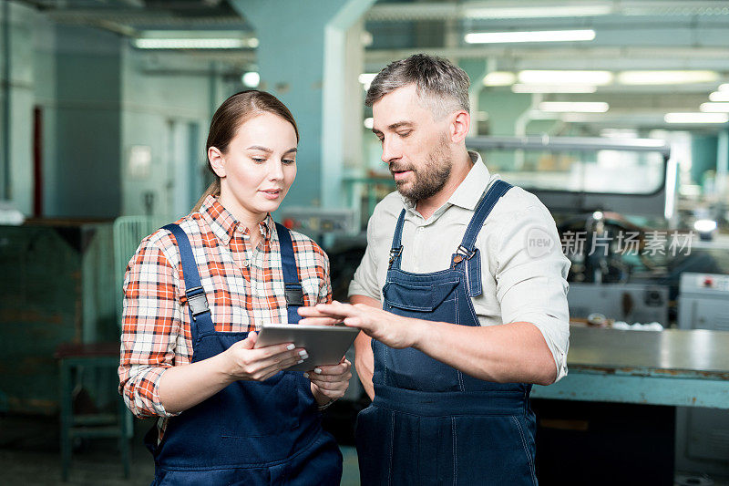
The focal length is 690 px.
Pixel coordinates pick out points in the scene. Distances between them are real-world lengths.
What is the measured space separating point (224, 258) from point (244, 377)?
10.3 inches

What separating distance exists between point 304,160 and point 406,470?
3880 millimetres

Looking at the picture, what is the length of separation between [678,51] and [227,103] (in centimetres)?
868

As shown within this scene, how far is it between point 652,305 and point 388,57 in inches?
261

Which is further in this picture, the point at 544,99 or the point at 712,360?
the point at 544,99

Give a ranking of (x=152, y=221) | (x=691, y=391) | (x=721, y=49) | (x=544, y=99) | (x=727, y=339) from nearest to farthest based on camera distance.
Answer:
(x=691, y=391)
(x=727, y=339)
(x=152, y=221)
(x=721, y=49)
(x=544, y=99)

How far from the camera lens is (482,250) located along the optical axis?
135 cm

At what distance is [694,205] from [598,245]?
1044 centimetres

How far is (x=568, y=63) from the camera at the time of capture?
377 inches

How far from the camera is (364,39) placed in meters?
6.67

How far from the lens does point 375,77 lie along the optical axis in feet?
4.56

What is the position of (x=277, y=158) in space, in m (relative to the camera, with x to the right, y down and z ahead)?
(-0.17, -0.16, 1.33)

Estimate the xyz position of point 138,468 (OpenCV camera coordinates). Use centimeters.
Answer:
(-109, 109, 332)

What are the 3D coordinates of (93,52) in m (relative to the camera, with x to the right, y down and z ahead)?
(-3.92, -2.76, 9.91)

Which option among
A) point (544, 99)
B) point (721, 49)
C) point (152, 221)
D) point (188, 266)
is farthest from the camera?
point (544, 99)

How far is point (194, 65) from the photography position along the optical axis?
11.8m

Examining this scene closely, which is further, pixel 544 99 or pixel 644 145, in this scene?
pixel 544 99

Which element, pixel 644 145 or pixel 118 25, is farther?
pixel 118 25

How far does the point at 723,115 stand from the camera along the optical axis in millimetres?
14766

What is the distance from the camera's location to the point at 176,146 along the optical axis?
1153 cm

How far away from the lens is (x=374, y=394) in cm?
158

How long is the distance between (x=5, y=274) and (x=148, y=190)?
275 inches

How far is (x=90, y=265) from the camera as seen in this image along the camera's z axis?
3.76m
